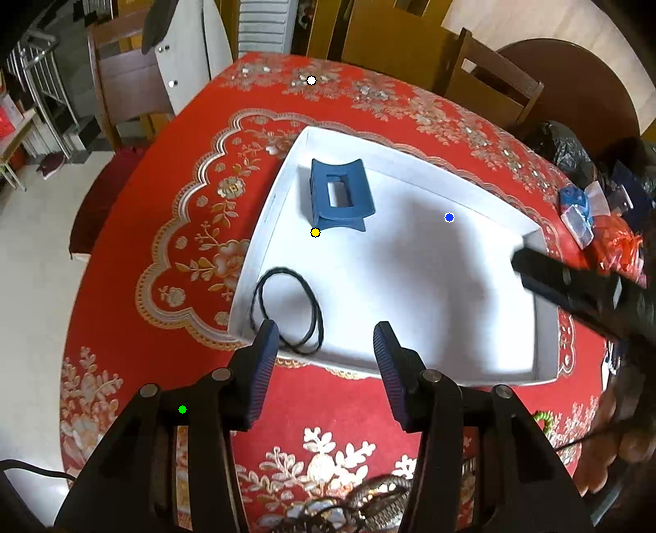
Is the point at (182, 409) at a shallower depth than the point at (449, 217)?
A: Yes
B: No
A

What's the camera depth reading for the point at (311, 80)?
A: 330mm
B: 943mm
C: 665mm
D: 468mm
A

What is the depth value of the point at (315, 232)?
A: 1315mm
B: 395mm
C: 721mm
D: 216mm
D

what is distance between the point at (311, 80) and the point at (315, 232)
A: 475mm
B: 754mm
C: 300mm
C

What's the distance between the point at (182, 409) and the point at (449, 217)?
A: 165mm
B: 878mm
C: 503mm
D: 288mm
D

